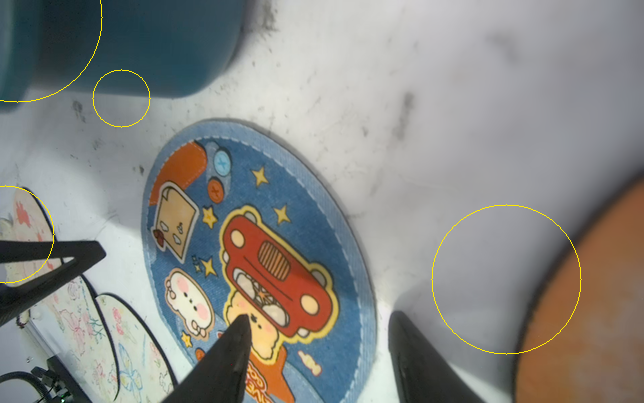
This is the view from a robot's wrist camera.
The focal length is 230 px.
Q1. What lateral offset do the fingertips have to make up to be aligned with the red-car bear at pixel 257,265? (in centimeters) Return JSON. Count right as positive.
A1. {"right_cm": -3.5}

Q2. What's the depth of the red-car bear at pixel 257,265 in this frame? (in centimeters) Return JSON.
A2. {"answer_cm": 12.7}

